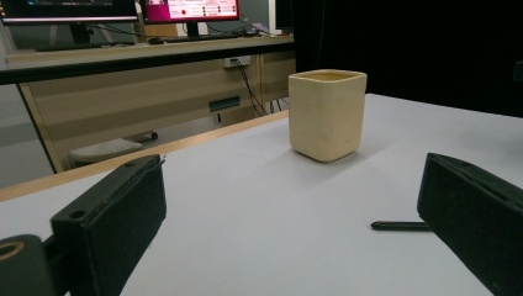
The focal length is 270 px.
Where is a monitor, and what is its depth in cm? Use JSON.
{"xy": [189, 12], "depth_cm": 163.4}
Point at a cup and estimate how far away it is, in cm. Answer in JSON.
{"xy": [326, 90], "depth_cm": 31.1}
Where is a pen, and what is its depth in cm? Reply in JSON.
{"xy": [380, 225], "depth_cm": 23.5}
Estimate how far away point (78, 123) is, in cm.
123.4
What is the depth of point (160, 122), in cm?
146.4
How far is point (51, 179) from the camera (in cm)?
39.6
